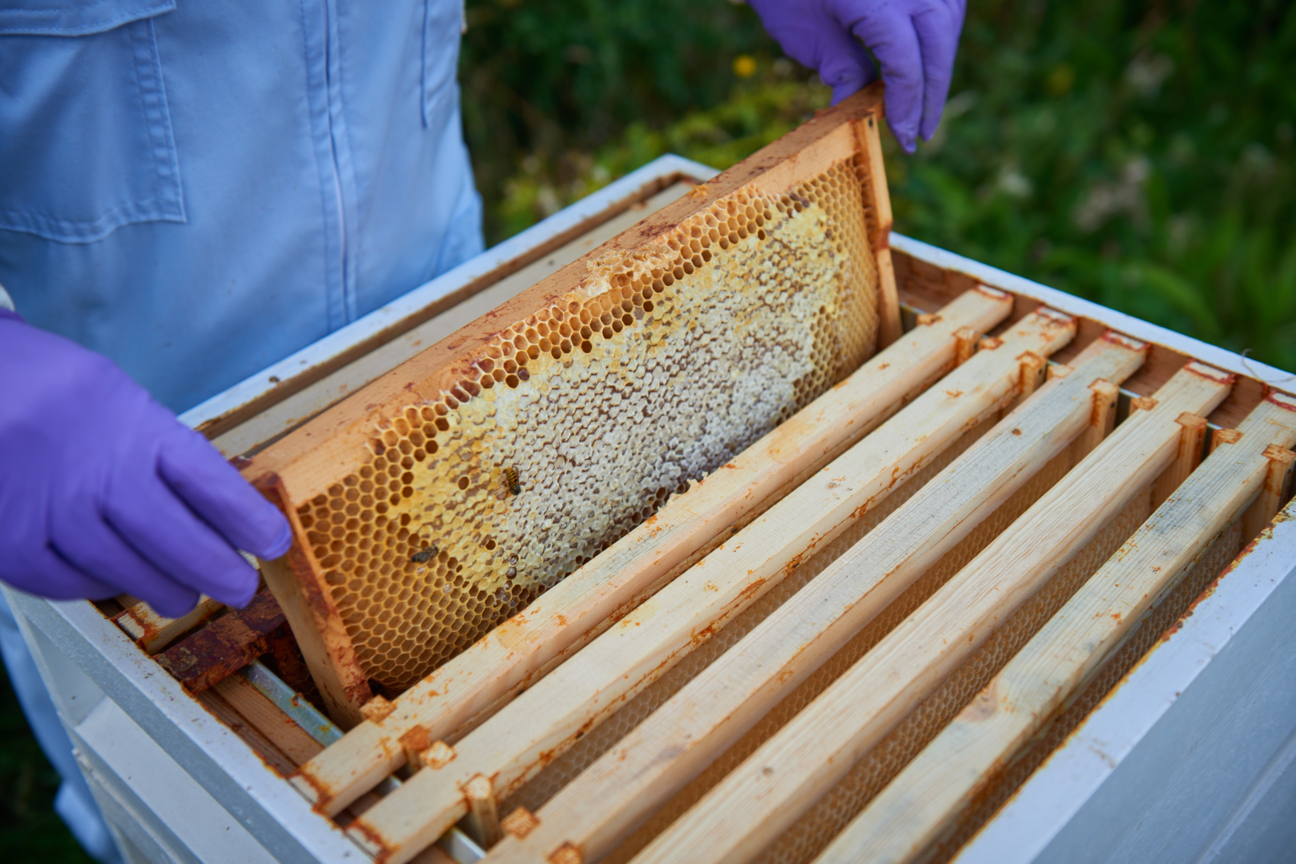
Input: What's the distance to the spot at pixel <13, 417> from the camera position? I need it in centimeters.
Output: 47.2 cm
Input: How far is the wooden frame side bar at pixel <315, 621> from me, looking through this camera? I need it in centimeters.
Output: 52.5 cm
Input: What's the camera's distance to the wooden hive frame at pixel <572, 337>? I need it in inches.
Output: 23.0 in
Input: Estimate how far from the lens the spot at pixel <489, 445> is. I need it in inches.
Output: 22.1 in
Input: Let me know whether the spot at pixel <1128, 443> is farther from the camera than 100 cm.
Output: No
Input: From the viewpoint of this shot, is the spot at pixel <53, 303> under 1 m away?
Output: Yes
